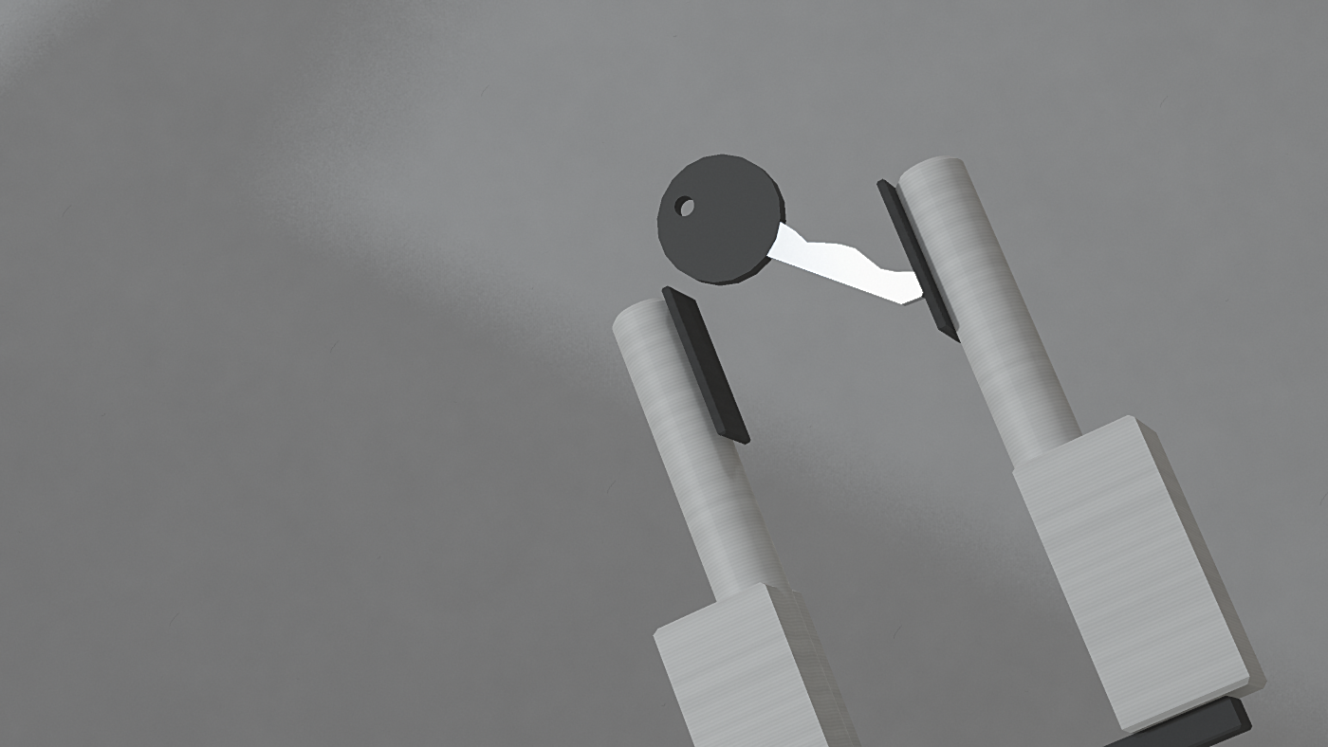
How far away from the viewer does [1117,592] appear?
0.436 m

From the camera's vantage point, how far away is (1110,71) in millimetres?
1579

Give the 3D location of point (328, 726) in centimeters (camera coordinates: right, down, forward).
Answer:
(-19.3, 20.3, 145.7)

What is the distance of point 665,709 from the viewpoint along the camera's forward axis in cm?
146.1

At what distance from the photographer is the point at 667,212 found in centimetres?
48.7

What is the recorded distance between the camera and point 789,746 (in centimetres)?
45.3

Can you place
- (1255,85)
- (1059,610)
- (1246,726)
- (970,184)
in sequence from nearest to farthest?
(1246,726) → (970,184) → (1059,610) → (1255,85)

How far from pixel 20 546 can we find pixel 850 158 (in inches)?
21.66

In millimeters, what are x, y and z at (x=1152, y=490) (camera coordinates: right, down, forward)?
(84, 20, 436)

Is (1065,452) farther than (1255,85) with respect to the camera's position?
No

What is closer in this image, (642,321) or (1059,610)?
(642,321)

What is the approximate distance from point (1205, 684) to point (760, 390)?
3.578 feet

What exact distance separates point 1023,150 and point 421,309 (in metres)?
0.382

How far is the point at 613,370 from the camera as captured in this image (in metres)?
1.521

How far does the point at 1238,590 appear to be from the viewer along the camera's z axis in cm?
148.2

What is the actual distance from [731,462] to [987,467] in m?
1.047

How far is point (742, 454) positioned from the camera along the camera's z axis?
150.6 centimetres

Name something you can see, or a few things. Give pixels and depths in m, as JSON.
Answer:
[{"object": "key", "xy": [755, 232], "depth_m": 0.480}]
